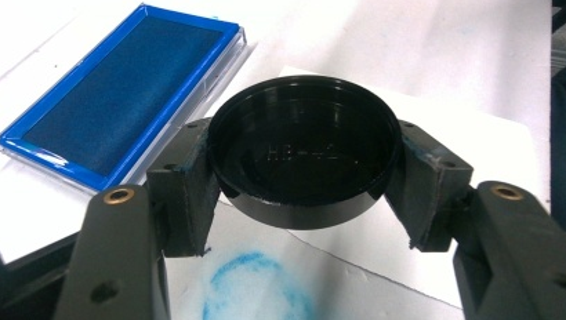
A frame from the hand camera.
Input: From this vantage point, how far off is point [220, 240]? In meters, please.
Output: 0.140
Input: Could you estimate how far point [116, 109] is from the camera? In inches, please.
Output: 6.7
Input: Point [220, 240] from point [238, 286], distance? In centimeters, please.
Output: 2.3
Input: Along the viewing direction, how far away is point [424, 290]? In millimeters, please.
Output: 122
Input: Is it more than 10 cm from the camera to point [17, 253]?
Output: yes
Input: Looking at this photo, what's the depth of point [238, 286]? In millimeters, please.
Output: 130
